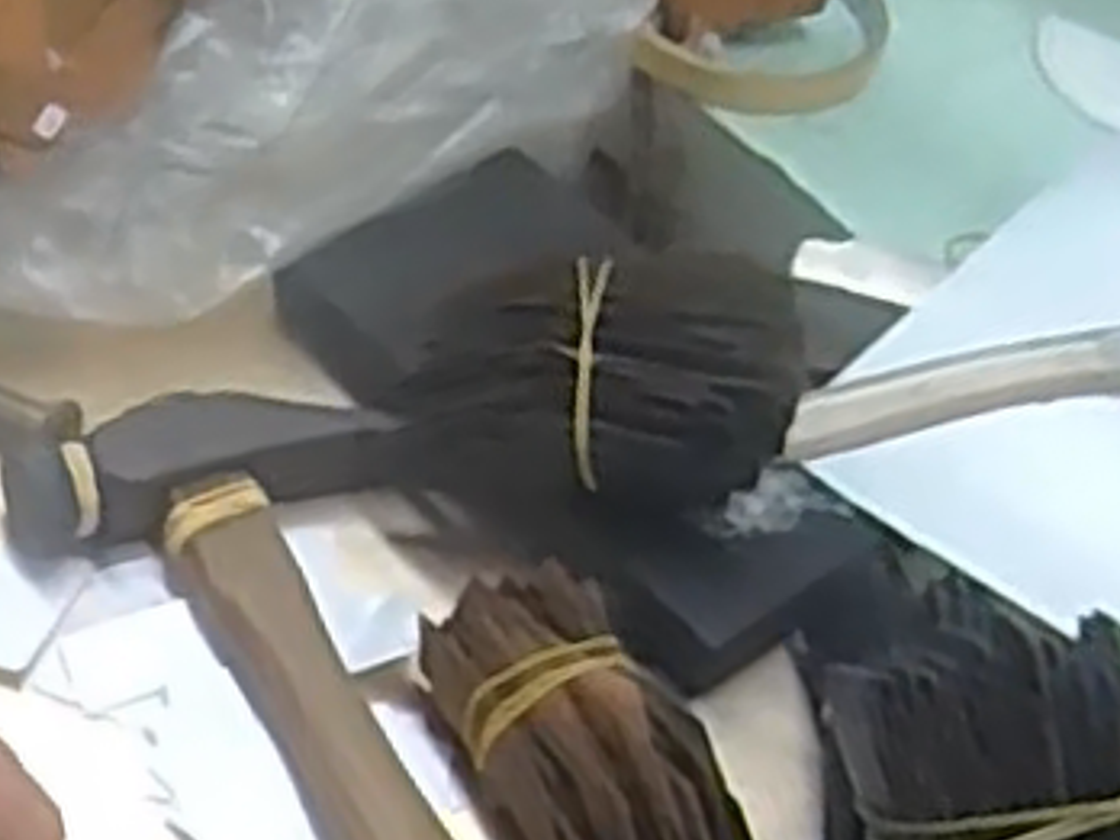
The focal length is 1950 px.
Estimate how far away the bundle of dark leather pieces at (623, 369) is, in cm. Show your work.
Edges: (397, 387), (808, 384)
Real size ≈ 9.4 cm
Size in pixels = √((808 − 397)² + (387 − 384)²) = 411 px
Depth = focal length × real size / size in pixels = 1950 × 9.4 / 411 = 44.6 cm
